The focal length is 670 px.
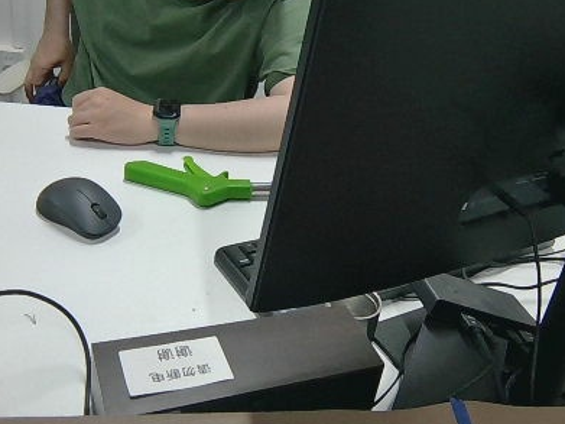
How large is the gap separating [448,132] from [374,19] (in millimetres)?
121

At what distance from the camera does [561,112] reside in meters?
0.517

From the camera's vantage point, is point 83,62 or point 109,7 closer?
point 109,7

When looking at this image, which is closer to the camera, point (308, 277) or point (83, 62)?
point (308, 277)

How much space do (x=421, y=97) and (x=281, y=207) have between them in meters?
0.118

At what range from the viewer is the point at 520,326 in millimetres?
677

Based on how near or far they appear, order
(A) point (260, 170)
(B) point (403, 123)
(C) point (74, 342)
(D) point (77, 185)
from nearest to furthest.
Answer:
(B) point (403, 123), (C) point (74, 342), (D) point (77, 185), (A) point (260, 170)

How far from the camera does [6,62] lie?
2153mm

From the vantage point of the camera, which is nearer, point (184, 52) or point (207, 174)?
point (207, 174)

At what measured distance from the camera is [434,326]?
646mm

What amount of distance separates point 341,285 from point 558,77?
0.747 ft

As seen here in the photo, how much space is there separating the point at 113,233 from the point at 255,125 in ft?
0.920

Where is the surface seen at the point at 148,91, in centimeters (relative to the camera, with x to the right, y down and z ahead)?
(-22.4, -20.1, 113.0)

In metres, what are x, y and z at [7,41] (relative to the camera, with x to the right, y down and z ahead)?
(-0.864, -0.539, 2.151)

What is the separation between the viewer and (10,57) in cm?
214.4

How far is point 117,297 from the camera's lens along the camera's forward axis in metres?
0.691

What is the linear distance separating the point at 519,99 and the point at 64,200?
1.717ft

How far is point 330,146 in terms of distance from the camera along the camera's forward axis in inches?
16.74

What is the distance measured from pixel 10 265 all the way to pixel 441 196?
45.5 centimetres

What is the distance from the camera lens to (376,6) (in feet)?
1.236

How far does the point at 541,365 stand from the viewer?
1.899 ft

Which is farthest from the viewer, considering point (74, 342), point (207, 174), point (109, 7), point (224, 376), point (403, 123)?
point (109, 7)

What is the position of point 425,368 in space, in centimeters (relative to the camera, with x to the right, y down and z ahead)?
(13.0, 14.2, 60.4)
